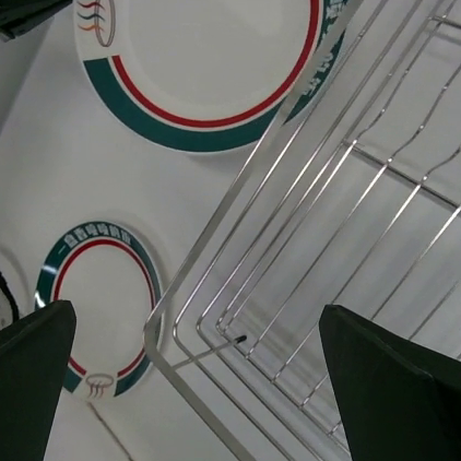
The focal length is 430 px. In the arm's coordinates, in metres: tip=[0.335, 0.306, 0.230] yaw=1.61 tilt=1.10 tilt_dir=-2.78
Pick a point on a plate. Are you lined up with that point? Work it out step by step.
Plate: at (98, 267)
Spot straight below the gripper: (351, 315)
Error right in the image ≈ -0.277 m
Error up in the image ≈ 0.057 m
Image right, in the arm's axes = (cos(yaw), sin(yaw)) = (cos(1.61), sin(1.61)) = (-0.039, 0.999)
Image up, in the arm's axes = (-sin(yaw), cos(yaw)) = (-0.999, -0.039)
Move = error right · image right + error up · image up = -0.277 · (-0.039, 0.999) + 0.057 · (-0.999, -0.039) = (-0.046, -0.279) m
Goal = tip + move = (0.335, 0.306) + (-0.046, -0.279) = (0.289, 0.027) m
Length of the move = √((-0.046)² + (-0.279)²) = 0.283 m
Lined up (within 0.02 m)? 0.283 ≥ 0.02, so no
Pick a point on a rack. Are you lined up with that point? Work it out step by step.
Rack: at (389, 204)
Spot straight below the gripper: (351, 315)
Error right in the image ≈ 0.035 m
Error up in the image ≈ 0.088 m
Image right, in the arm's axes = (cos(yaw), sin(yaw)) = (cos(1.61), sin(1.61)) = (-0.039, 0.999)
Image up, in the arm's axes = (-sin(yaw), cos(yaw)) = (-0.999, -0.039)
Move = error right · image right + error up · image up = 0.035 · (-0.039, 0.999) + 0.088 · (-0.999, -0.039) = (-0.089, 0.032) m
Goal = tip + move = (0.335, 0.306) + (-0.089, 0.032) = (0.246, 0.338) m
Length of the move = √((-0.089)² + 0.032²) = 0.095 m
Lined up (within 0.02 m)? 0.095 ≥ 0.02, so no
